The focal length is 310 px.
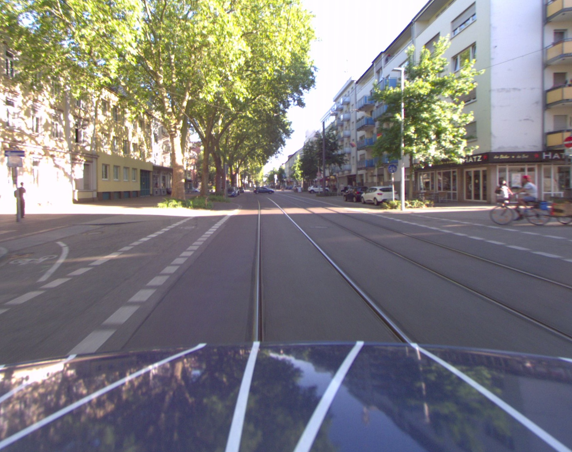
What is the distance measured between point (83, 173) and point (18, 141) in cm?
793

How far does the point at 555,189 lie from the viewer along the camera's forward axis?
2355 cm

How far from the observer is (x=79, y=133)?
26.3 metres

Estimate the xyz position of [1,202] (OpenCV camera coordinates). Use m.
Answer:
(-18.13, -1.40, 17.76)

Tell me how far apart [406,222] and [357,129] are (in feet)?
106

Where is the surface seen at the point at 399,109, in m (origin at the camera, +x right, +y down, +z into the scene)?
(7.24, -7.55, 19.86)

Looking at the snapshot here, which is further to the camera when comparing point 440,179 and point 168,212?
point 440,179

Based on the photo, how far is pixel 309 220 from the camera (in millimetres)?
14404

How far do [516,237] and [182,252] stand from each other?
9.48 m

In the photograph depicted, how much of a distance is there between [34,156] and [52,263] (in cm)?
2012

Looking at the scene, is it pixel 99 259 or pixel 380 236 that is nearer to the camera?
pixel 99 259

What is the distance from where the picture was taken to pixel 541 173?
69.4 ft

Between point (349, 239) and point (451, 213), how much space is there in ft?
36.3

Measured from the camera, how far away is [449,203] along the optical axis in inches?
940

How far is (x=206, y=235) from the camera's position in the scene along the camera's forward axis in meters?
10.6

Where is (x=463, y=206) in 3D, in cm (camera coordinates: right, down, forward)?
(1135, -137, 2110)

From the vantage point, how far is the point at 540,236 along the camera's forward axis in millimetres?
9928

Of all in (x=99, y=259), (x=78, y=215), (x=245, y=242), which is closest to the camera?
(x=99, y=259)

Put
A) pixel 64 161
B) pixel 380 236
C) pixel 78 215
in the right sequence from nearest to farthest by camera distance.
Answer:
pixel 380 236, pixel 78 215, pixel 64 161

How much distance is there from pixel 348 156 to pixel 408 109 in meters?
32.3

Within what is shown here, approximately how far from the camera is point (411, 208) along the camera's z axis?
820 inches

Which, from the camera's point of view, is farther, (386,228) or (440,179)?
(440,179)

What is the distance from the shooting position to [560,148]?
20145mm
